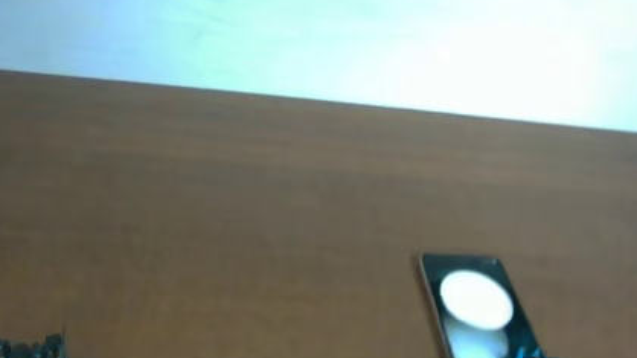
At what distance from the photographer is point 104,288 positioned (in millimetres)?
350

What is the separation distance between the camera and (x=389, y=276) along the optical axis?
0.398m

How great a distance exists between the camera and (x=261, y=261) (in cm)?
39.3

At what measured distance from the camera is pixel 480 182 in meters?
0.526

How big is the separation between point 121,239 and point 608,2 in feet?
1.871

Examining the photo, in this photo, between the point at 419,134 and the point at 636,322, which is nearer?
the point at 636,322

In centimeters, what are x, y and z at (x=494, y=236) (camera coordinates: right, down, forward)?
(16.1, 5.3, 45.5)

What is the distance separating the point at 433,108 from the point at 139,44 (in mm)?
365

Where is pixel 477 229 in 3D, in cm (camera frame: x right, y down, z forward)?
(14.7, 4.7, 46.1)

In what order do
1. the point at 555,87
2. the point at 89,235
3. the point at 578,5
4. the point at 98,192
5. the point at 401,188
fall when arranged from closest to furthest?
1. the point at 89,235
2. the point at 98,192
3. the point at 401,188
4. the point at 578,5
5. the point at 555,87

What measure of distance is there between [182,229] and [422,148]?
0.940 feet

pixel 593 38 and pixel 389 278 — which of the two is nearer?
pixel 389 278

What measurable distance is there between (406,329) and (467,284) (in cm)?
7.1

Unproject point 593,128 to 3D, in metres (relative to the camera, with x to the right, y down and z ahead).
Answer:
(0.359, -0.065, 0.659)

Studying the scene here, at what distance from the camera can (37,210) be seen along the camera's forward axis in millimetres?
404

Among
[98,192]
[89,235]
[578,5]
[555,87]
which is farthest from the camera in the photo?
[555,87]

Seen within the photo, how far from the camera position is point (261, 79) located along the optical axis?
605mm

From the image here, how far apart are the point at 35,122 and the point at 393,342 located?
41.8 cm

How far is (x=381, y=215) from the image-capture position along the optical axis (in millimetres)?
460

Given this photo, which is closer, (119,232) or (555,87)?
(119,232)

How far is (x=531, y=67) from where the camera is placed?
0.612 m

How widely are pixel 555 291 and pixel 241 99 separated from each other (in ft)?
1.288

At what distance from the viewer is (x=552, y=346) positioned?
0.363m
